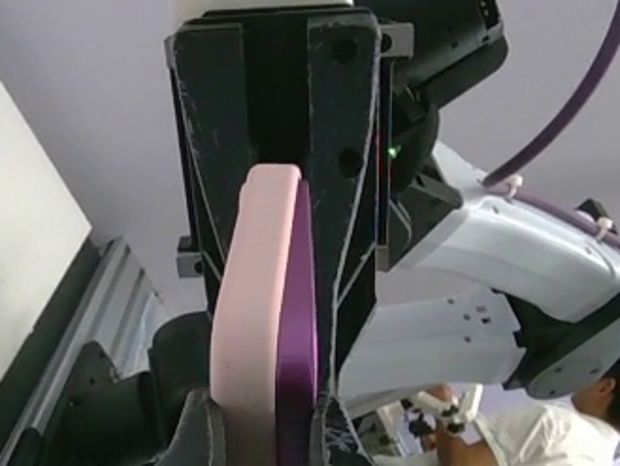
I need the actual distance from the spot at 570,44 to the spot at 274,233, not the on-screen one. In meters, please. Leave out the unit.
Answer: 0.644
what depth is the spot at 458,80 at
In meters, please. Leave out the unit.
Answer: 0.336
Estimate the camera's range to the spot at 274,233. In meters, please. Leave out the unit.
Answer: 0.141
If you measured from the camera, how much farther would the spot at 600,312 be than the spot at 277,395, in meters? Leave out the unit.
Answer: 0.371
